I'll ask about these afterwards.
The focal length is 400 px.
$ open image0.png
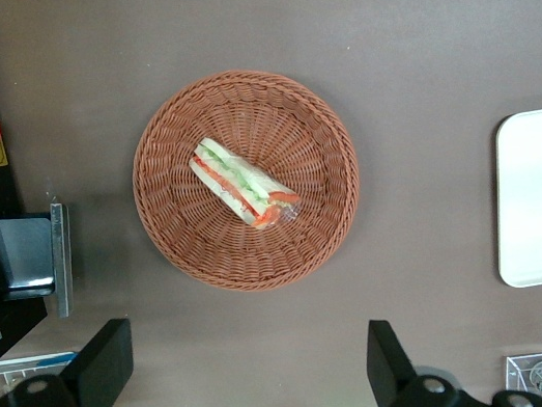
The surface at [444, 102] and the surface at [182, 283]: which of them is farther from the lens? the surface at [182, 283]
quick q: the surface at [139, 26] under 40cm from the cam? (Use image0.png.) no
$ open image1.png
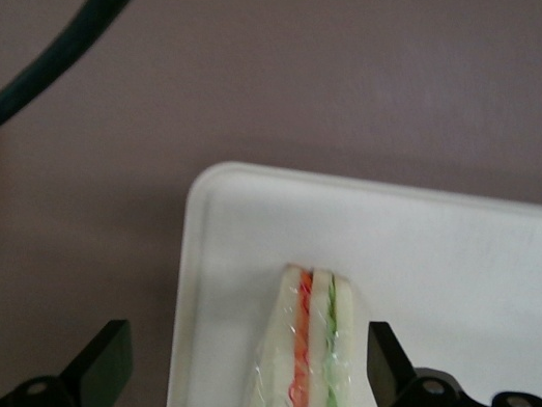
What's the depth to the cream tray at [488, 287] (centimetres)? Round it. around 27cm
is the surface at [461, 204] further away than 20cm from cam yes
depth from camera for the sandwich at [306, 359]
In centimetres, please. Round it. around 24cm
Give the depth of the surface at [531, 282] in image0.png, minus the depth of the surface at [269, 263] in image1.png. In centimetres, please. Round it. 31cm
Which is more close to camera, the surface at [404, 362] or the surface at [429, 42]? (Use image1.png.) the surface at [404, 362]
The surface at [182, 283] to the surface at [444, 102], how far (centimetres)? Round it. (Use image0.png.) around 46cm
